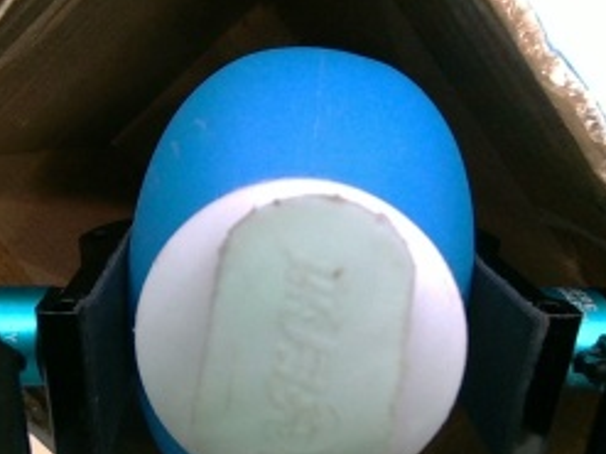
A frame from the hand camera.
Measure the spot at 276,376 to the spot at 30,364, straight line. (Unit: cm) ~3.7 cm
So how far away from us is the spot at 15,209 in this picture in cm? ~12.5 cm
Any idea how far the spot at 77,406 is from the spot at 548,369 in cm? ~6.8 cm
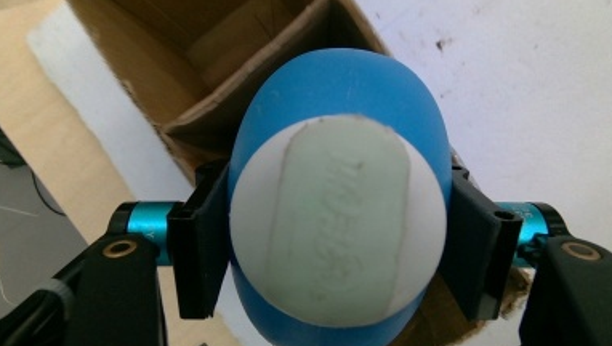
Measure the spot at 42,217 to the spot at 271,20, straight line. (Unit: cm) ~105.4 cm
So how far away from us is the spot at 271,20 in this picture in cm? ~30.3 cm
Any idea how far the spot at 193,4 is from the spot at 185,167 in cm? ~17.7 cm
